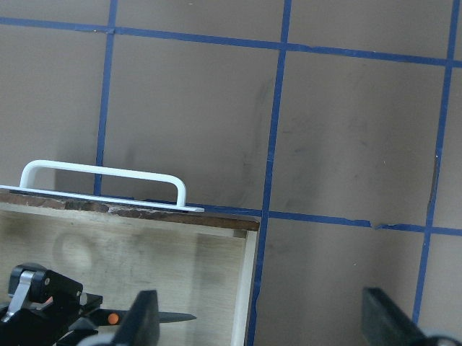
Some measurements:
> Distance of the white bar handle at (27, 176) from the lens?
33.9 cm
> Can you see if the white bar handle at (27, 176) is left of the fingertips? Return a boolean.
true
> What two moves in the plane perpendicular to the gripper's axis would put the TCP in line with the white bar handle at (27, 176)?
left by 22.1 cm, up by 3.8 cm
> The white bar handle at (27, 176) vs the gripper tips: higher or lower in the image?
higher
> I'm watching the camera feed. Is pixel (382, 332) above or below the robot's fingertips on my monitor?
below
